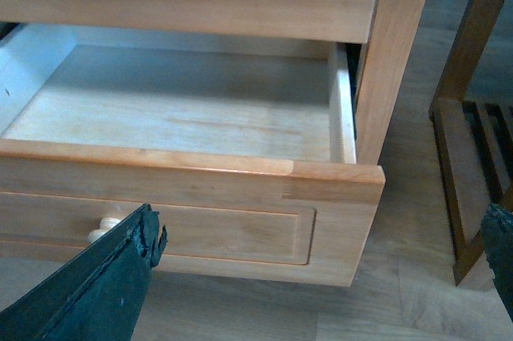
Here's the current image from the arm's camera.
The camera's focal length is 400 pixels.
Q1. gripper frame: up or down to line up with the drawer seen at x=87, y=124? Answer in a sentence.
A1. You'd move down.

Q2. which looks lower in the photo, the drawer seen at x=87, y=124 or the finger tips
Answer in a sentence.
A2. The finger tips are lower in the photo.

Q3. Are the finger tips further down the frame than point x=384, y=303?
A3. No.

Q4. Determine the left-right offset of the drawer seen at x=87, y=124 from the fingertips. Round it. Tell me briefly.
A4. Looks like 0.21 metres left.

